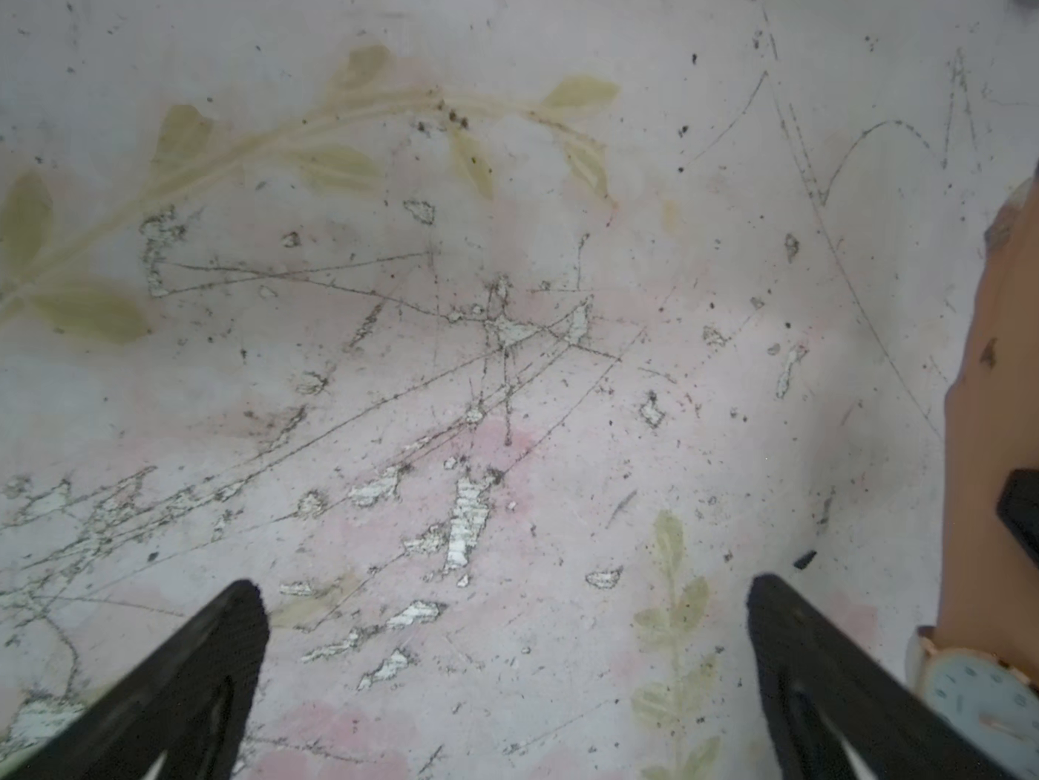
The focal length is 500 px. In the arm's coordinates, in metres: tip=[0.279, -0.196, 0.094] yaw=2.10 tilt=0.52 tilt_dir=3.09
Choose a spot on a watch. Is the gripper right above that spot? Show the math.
Watch: at (978, 694)
Where the gripper would land: (436, 472)
Error right in the picture ≈ 0.150 m
Error up in the picture ≈ -0.056 m
Picture right, in the arm's axes = (cos(yaw), sin(yaw)) = (cos(2.10), sin(2.10)) = (-0.505, 0.863)
Picture up, in the arm's axes = (-sin(yaw), cos(yaw)) = (-0.863, -0.505)
Move = error right · picture right + error up · picture up = 0.150 · (-0.505, 0.863) + (-0.056) · (-0.863, -0.505) = (-0.027, 0.158) m
New position = tip + move = (0.279, -0.196) + (-0.027, 0.158) = (0.252, -0.038) m
Distance to move = √((-0.027)² + 0.158²) = 0.160 m
Lined up (within 0.02 m)? 0.160 ≥ 0.02, so no
